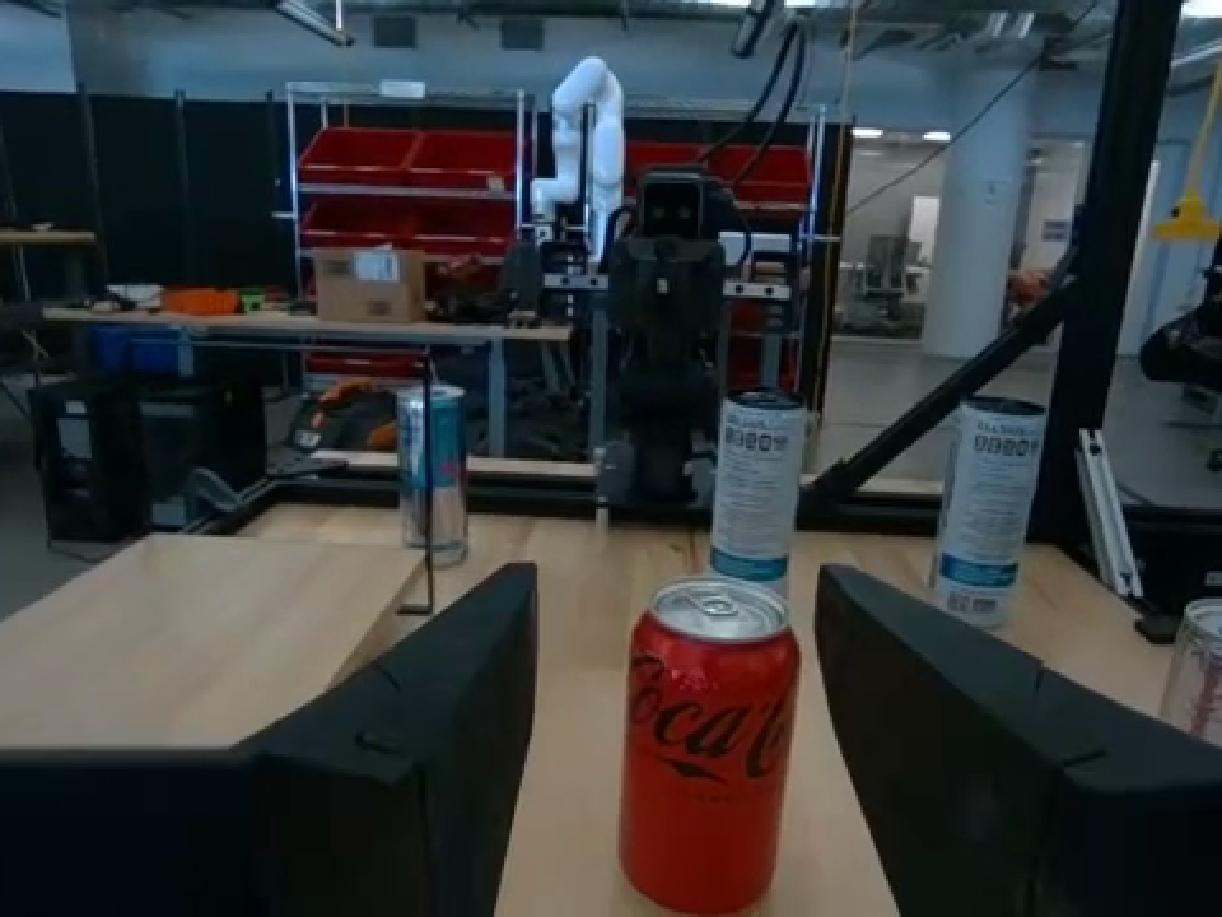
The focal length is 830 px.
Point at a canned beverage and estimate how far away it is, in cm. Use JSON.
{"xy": [714, 648], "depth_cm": 27.9}
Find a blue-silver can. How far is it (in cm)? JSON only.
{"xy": [431, 480], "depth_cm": 62.9}
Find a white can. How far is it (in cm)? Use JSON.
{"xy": [991, 469], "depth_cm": 54.3}
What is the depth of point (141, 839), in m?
0.036
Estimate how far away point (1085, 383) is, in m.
0.705
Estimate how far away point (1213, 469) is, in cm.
365.5
